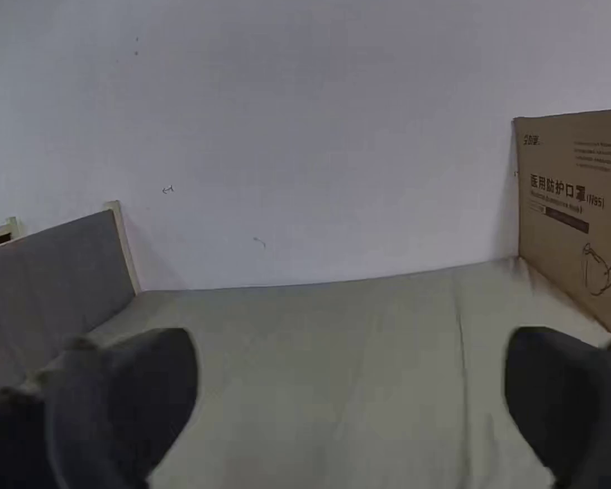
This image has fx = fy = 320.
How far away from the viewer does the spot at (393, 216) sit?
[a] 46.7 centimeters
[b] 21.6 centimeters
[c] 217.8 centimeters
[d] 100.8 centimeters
d
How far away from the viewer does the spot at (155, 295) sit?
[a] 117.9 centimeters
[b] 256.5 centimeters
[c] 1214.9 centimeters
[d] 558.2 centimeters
a
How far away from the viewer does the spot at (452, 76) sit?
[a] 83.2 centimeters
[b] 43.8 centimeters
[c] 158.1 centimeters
a
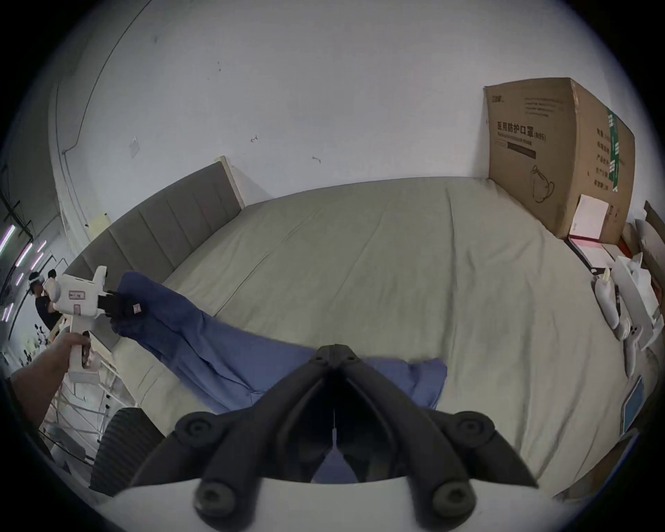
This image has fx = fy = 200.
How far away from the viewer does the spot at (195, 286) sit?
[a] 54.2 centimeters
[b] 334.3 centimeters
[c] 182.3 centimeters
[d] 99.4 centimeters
a
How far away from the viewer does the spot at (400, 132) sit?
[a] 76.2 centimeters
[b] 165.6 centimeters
a
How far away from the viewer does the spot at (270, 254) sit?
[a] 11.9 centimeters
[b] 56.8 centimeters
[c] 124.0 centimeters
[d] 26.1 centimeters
b
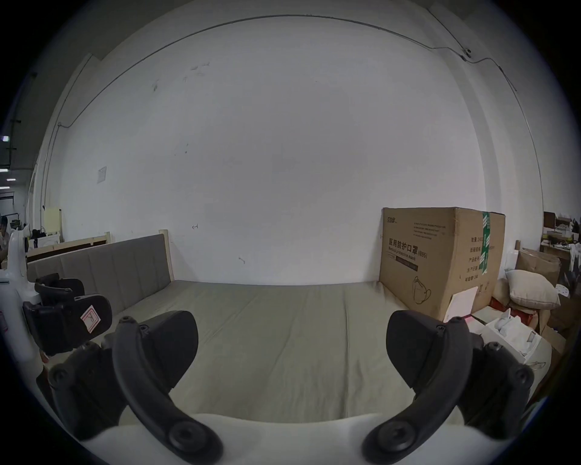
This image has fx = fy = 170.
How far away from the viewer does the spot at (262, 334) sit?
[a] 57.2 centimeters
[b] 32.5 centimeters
a
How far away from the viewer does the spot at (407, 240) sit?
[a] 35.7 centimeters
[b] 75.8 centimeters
b
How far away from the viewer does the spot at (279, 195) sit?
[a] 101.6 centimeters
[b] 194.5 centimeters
a
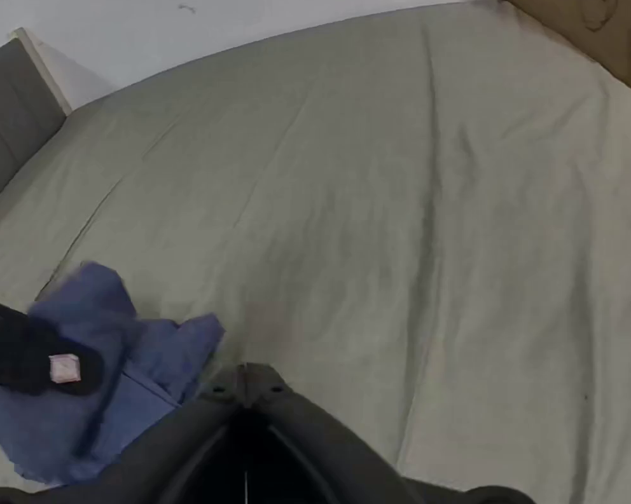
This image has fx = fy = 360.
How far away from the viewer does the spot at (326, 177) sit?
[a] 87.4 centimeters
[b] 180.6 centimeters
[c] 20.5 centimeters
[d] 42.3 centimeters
d
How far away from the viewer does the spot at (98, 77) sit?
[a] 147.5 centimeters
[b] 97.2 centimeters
b
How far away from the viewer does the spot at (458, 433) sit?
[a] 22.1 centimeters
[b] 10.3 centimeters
a
